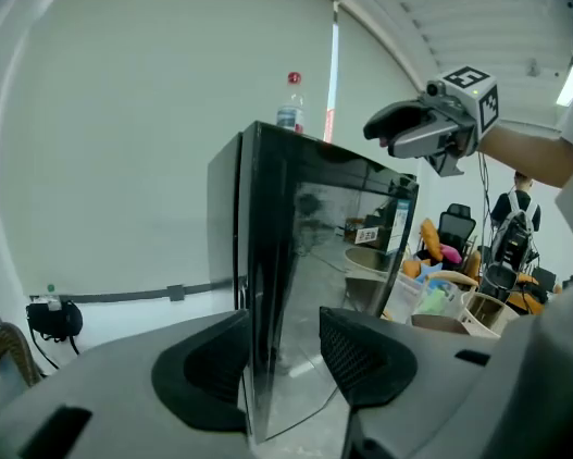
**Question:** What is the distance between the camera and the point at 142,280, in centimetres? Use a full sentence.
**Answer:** The distance from the camera to the point at 142,280 is 63.0 centimetres.

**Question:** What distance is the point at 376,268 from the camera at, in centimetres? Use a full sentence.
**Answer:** The point at 376,268 lies at roughly 29.0 centimetres from the camera.

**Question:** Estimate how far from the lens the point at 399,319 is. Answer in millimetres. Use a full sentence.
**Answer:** In camera coordinates, the point at 399,319 has a depth of 985 millimetres.

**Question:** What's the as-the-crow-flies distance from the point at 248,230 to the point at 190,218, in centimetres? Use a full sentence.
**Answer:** Going straight from the point at 248,230 to the point at 190,218 covers 67.7 centimetres.

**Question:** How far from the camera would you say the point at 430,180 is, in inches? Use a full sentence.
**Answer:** The camera is separated from the point at 430,180 by 66.5 inches.

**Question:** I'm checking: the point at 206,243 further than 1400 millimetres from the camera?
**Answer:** no

